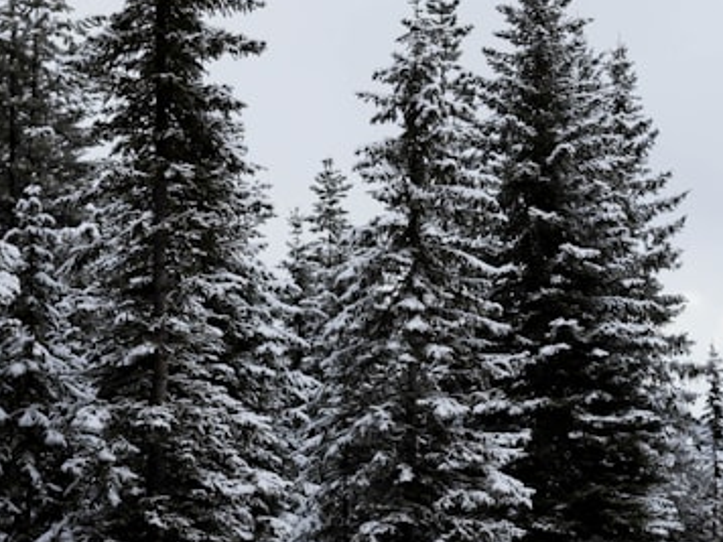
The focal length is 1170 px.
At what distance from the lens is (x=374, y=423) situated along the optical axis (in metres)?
20.9

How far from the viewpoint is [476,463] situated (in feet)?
69.7

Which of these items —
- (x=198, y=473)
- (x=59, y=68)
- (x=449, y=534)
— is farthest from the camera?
(x=59, y=68)

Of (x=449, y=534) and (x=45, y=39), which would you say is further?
(x=45, y=39)

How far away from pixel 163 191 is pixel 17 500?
7.02 m

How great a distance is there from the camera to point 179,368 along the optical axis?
17.7 meters

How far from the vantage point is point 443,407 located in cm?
2075

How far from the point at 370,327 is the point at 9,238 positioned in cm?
721

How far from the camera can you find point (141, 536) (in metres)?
17.1

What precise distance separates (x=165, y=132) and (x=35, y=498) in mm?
7255

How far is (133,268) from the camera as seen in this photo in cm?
1780

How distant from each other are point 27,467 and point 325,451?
5.43 meters

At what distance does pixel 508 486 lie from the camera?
21.3 m

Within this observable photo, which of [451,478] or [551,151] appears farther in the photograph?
[551,151]

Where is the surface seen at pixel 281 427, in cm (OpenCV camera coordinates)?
(-213, 416, 3083)

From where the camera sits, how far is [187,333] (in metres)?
17.5

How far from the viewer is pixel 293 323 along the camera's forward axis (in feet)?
124

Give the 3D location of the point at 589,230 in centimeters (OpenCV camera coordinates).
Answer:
(520, -91, 2699)

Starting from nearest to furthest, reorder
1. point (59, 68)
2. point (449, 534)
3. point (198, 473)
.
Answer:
1. point (198, 473)
2. point (449, 534)
3. point (59, 68)

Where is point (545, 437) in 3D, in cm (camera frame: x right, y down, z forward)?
(407, 371, 2596)

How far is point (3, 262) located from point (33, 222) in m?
10.6

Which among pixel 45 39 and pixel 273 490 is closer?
pixel 273 490

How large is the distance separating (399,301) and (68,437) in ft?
21.0
